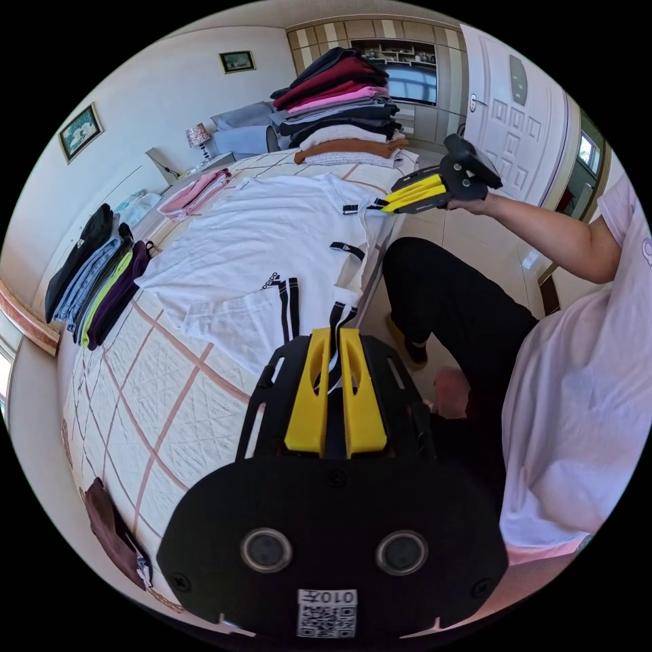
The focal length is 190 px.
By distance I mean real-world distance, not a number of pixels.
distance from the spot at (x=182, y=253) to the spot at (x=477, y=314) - 0.681 m
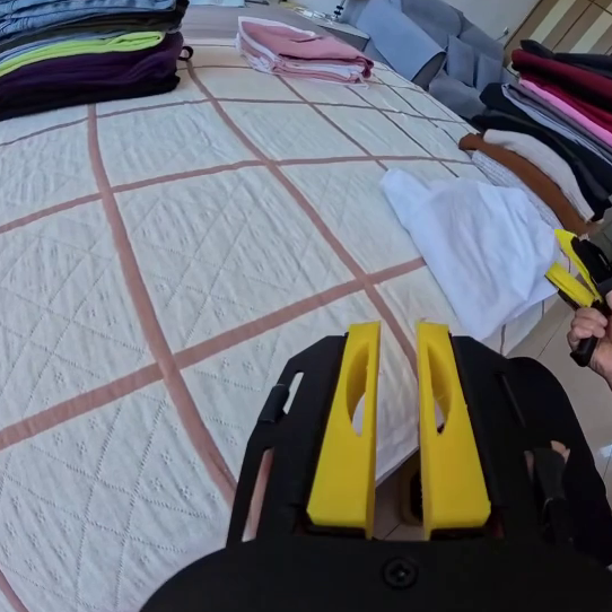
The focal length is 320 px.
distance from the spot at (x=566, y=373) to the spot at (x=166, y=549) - 1.647 m
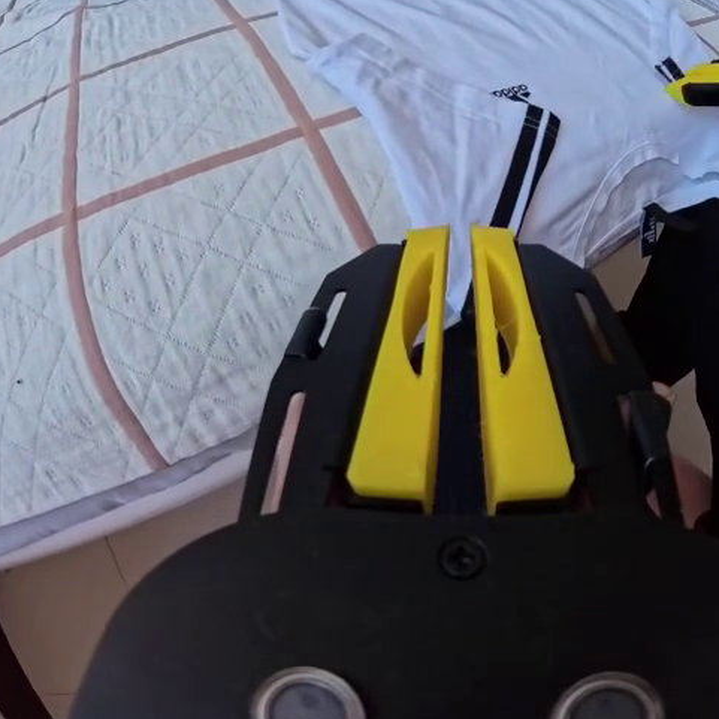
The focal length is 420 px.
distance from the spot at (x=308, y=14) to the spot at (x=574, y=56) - 0.272 m
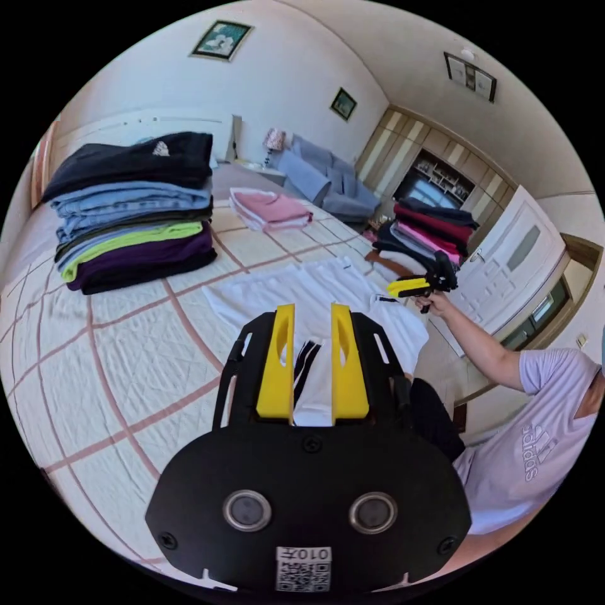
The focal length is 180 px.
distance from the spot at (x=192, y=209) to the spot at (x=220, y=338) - 0.259 m
